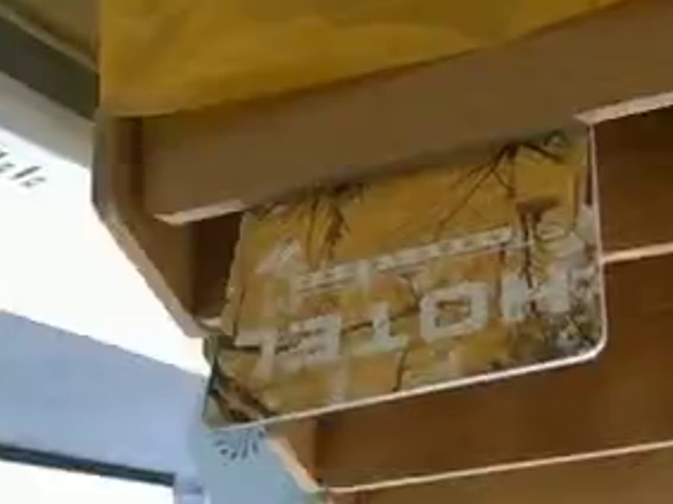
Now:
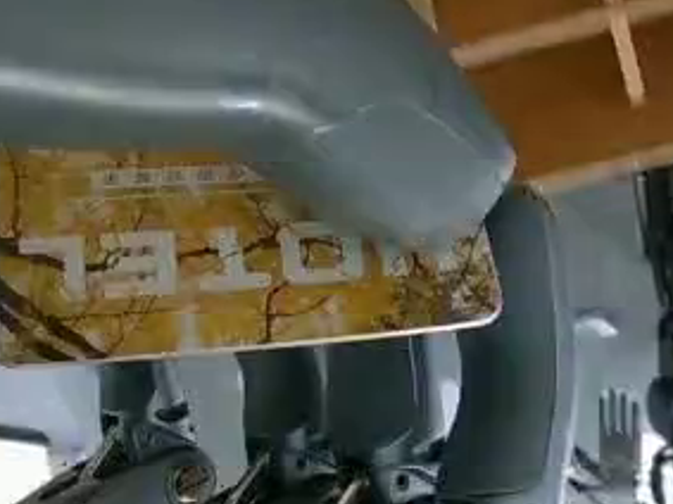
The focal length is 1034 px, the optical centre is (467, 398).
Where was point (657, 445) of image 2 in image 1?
out of view
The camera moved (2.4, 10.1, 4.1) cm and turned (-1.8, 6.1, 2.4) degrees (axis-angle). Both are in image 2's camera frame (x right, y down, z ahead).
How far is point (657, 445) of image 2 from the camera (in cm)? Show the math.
In image 1: out of view, so can't triangulate
Depth ≈ 207.7 cm
